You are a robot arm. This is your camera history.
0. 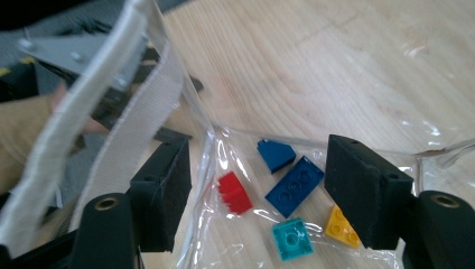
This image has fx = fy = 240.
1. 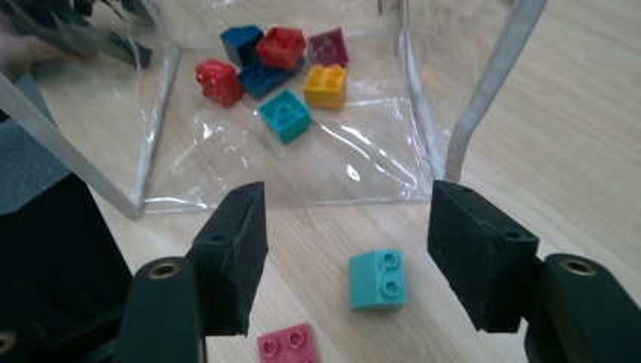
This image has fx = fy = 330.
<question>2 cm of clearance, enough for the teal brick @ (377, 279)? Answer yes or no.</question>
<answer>No</answer>
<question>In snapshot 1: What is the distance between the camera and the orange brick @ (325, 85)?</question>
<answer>27.5 cm</answer>
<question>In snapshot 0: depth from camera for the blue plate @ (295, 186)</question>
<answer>26.0 cm</answer>
